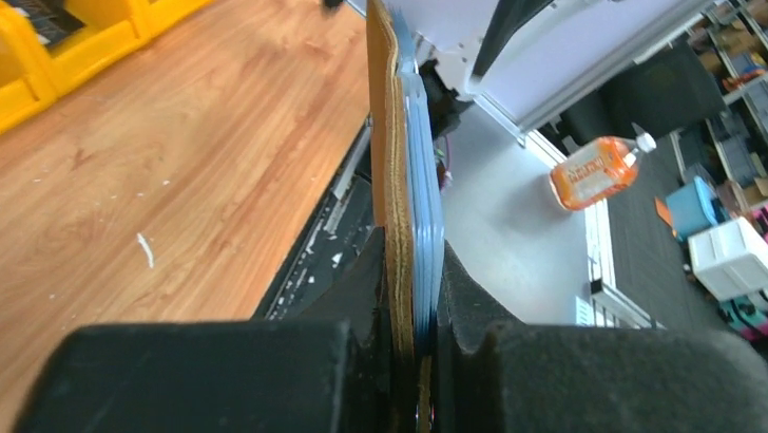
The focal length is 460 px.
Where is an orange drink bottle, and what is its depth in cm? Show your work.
Location: (599, 171)
Opposite edges: (554, 192), (654, 142)
Size in the image = √((654 − 554)² + (192 − 142)²) = 112 px
True size ≈ 20.1 cm
Distance from the camera = focal length × true size ÷ size in the image = 460 × 20.1 ÷ 112 = 82.6 cm
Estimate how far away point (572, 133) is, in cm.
231.2
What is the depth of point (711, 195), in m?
3.85
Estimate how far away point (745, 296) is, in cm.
336.9
